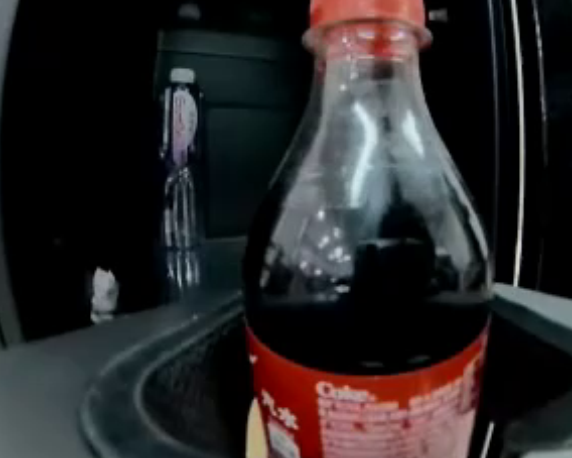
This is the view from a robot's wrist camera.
Query: From this vantage point, how far off is pixel (216, 75)?
A: 75 centimetres
B: 22 centimetres
C: 40 centimetres
D: 139 centimetres
Result: C
Query: What's the spatial distance between pixel (200, 271) and pixel (347, 380)?
A: 20 centimetres
B: 35 centimetres
C: 11 centimetres
D: 6 centimetres
Result: B
Query: Give the 3D distance separating pixel (216, 75) and pixel (333, 301).
A: 88 centimetres
B: 19 centimetres
C: 9 centimetres
D: 41 centimetres
Result: D
Query: How much is the distance from pixel (186, 188) to pixel (240, 33)?
A: 24 centimetres
B: 47 centimetres
Result: A
Query: Which is the far one, pixel (333, 301) or pixel (226, 111)?
A: pixel (333, 301)
B: pixel (226, 111)
Result: B
Query: In this photo, does pixel (240, 33) lie less than 24 centimetres from the point the shot was taken from?
A: No
B: Yes
Result: A
Query: Distance from camera to pixel (186, 188): does it exceed 87 centimetres?
A: No
B: Yes
Result: A
Query: Give the depth of pixel (347, 380) relative to the camera.
A: 9 centimetres
B: 19 centimetres
Result: A
